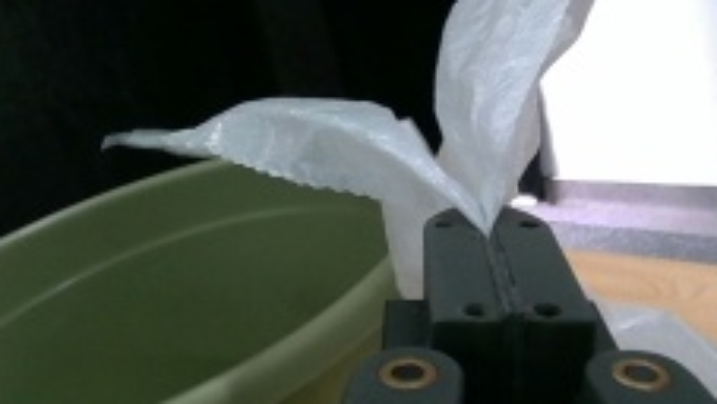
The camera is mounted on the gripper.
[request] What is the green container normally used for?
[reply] Holding things, such as rubbish
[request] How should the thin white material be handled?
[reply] Gently, so it doesn't tear
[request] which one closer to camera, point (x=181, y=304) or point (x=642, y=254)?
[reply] point (x=181, y=304)
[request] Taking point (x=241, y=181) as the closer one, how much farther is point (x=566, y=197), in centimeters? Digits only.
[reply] 171.4
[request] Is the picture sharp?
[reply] No, it's rather soft and grainy
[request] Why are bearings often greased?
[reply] Grease reduces friction and wear between the moving parts.
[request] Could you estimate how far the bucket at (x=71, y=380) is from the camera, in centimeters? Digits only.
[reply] 32.0
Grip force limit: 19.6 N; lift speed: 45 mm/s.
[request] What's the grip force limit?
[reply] 19.6 N
